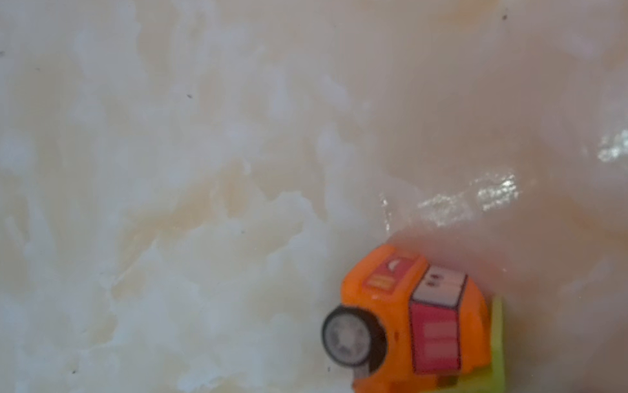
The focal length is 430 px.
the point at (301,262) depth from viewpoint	122 mm.
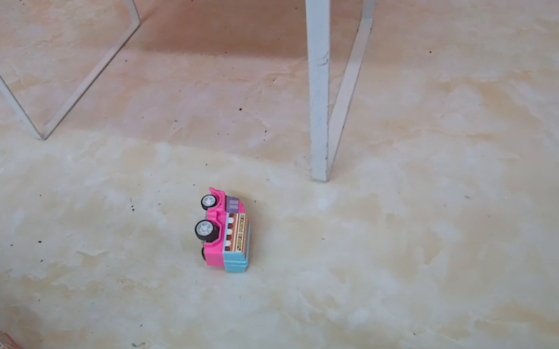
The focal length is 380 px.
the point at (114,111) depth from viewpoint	384 mm.
